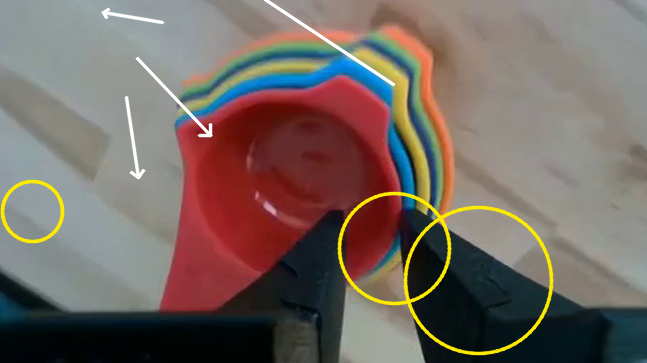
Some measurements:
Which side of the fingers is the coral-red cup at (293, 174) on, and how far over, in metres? 0.025 to the left
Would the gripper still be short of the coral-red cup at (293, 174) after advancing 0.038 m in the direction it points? No
